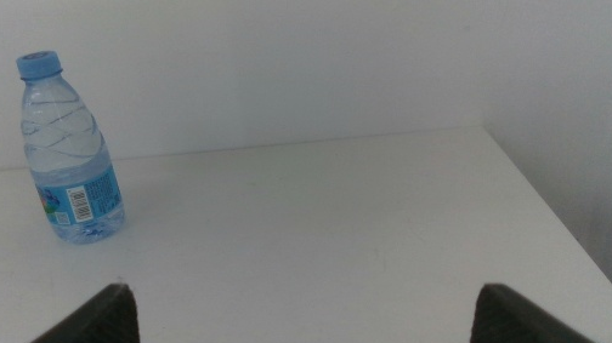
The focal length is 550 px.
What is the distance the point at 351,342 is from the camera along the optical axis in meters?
0.359

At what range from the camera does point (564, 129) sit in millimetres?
660

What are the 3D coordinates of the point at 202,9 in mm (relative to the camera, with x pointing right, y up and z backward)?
(-110, 173, -582)

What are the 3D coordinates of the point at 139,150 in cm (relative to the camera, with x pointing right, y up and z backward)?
(-20.2, 2.5, -65.6)

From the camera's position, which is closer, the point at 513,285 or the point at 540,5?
the point at 513,285

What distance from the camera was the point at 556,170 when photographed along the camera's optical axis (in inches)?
26.94

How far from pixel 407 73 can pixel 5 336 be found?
1.530 ft

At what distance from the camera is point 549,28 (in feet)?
1.981

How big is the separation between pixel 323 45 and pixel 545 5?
0.764 feet

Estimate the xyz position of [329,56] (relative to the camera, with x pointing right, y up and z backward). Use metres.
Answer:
(0.026, 0.127, -0.612)

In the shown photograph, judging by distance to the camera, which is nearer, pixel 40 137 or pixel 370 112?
pixel 40 137

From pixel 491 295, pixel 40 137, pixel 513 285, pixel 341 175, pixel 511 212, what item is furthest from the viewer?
pixel 341 175

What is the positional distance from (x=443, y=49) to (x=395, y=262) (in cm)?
28.3

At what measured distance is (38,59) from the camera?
42.8cm

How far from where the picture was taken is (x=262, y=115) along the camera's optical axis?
0.641 m

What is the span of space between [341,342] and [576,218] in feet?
1.574

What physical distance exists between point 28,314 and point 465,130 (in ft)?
1.631

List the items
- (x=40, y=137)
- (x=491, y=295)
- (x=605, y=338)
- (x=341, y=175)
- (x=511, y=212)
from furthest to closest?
(x=341, y=175)
(x=511, y=212)
(x=40, y=137)
(x=605, y=338)
(x=491, y=295)

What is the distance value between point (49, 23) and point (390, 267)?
1.449 ft

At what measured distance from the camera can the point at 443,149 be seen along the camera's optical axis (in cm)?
61.6

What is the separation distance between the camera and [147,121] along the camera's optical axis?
0.639 meters

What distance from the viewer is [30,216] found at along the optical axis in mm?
533

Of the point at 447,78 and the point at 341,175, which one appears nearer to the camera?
the point at 341,175
